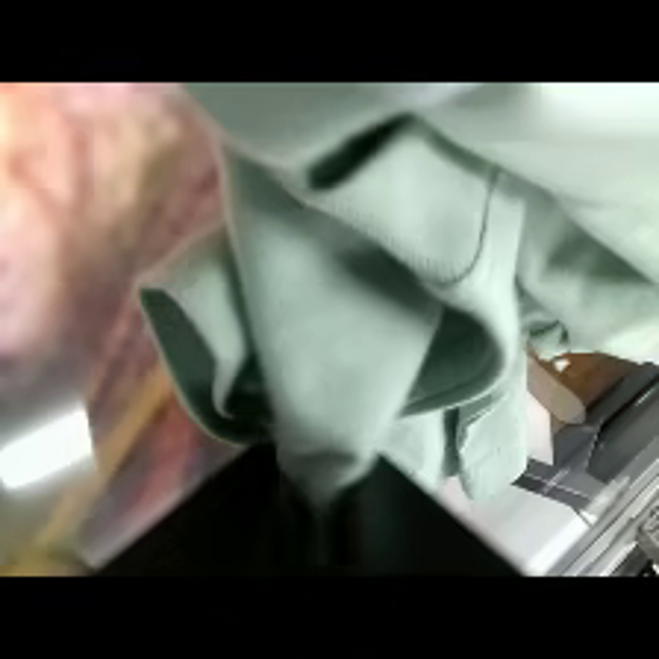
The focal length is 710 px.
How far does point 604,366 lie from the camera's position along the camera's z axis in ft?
1.452

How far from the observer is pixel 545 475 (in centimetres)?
45.9

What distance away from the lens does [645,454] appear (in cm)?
56.6

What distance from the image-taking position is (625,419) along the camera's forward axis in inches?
20.29

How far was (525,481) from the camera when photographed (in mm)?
444

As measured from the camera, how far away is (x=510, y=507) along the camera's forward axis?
444 millimetres

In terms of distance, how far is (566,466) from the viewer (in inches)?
18.67

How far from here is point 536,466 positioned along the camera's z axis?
445 millimetres
